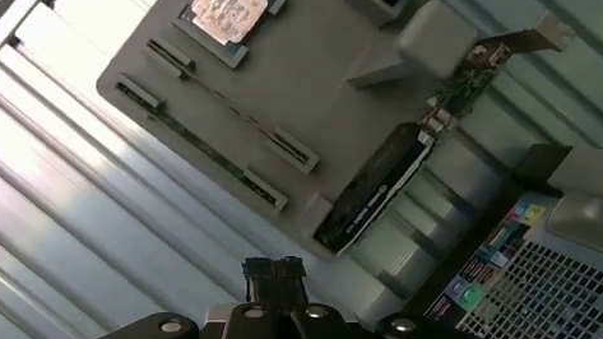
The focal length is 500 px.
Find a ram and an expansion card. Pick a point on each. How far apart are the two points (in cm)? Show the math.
Ram: pixel (232, 108), depth ≈ 35.7 cm
Expansion card: pixel (383, 190), depth ≈ 29.2 cm
Offset in the image plane ≈ 10.2 cm
Depth offset = 35.7 − 29.2 = 6.5 cm
Distance = √(offset in the image plane² + depth offset²) = √(10.2² + 6.5²) = 12.1 cm
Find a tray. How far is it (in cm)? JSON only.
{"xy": [333, 68], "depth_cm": 36.3}
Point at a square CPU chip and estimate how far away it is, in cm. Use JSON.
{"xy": [230, 7], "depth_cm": 34.8}
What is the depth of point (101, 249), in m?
0.372
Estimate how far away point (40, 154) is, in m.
0.371
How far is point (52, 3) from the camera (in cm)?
37.6
